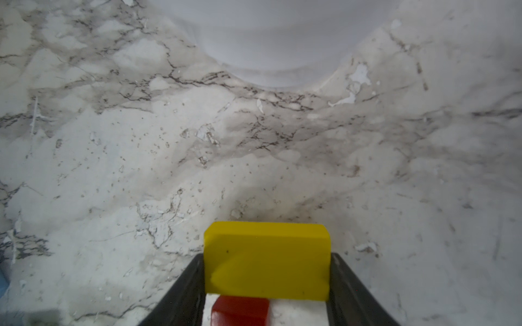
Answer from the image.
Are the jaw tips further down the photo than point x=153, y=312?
no

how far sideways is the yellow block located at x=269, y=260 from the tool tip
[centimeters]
0.3 right

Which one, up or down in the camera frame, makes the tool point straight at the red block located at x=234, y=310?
down

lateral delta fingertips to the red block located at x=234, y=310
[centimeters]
1.5 left

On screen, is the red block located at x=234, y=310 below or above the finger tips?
below

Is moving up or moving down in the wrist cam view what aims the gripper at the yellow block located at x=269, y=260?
up

